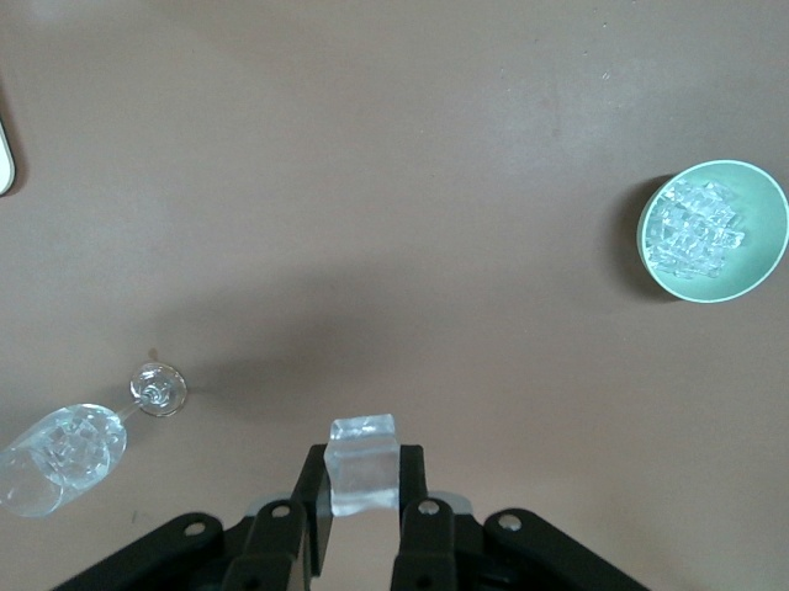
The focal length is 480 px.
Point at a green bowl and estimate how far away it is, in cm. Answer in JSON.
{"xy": [760, 202], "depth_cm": 45.4}
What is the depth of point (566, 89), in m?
0.478
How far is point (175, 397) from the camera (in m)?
0.574
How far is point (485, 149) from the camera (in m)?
0.495
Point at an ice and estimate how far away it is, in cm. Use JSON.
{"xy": [363, 450], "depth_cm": 14.3}
